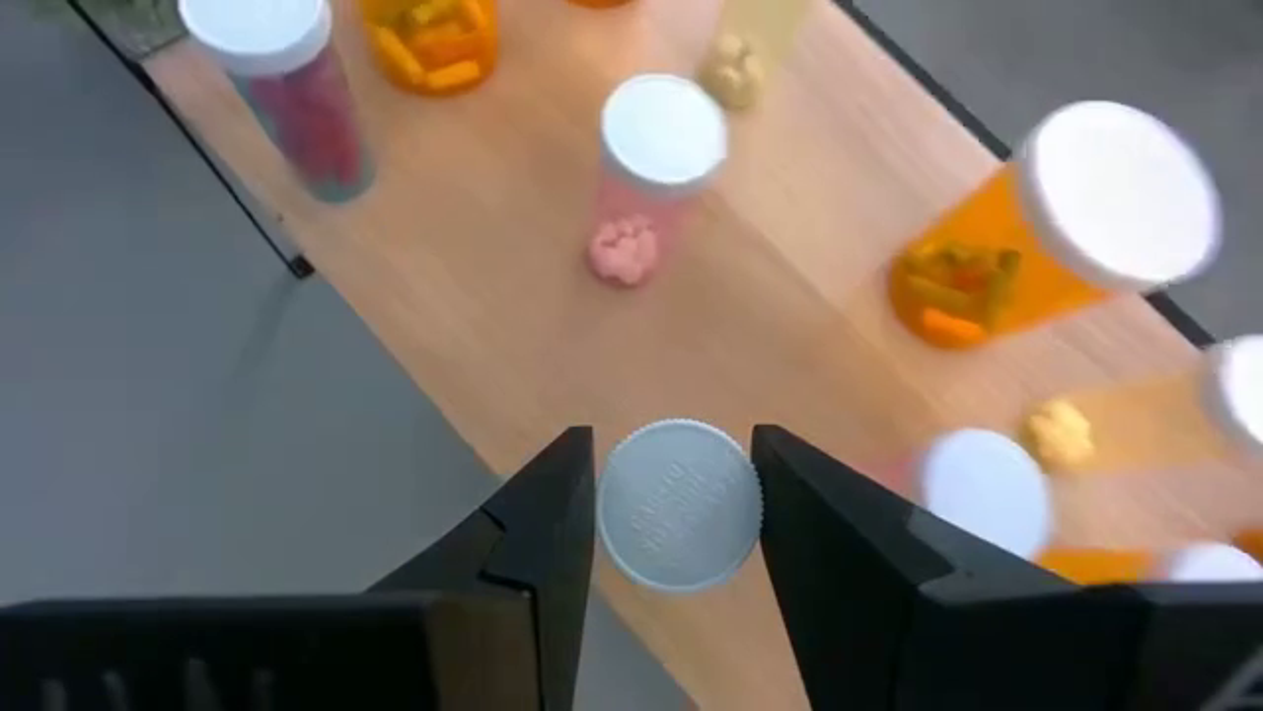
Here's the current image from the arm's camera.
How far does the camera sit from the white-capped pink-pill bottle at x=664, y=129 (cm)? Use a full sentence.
The white-capped pink-pill bottle at x=664, y=129 has a depth from the camera of 13.1cm.
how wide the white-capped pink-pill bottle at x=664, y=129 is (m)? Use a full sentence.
The white-capped pink-pill bottle at x=664, y=129 is roughly 0.022m across.
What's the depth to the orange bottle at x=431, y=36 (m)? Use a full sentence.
The camera sees the orange bottle at x=431, y=36 at a depth of 0.184m.
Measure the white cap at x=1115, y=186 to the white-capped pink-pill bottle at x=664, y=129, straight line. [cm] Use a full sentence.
A string stretched from the white cap at x=1115, y=186 to the white-capped pink-pill bottle at x=664, y=129 would measure 10.0cm.
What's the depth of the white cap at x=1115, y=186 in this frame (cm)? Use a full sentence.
From where the picture was taken, the white cap at x=1115, y=186 is about 13.9cm away.
